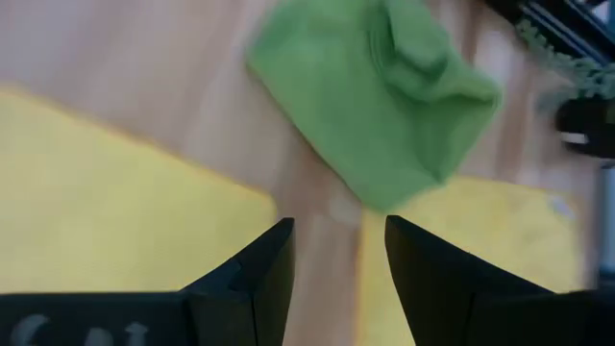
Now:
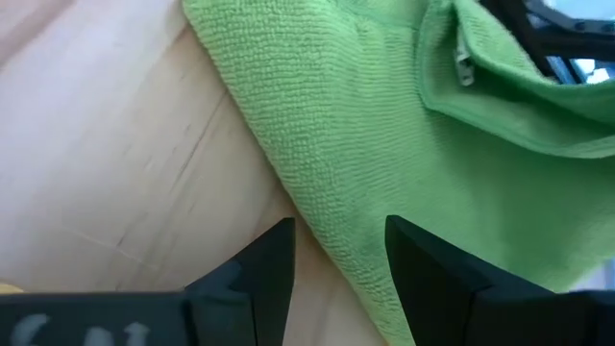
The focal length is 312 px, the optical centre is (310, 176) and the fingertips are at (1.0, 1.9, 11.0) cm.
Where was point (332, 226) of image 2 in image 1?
[328, 148]
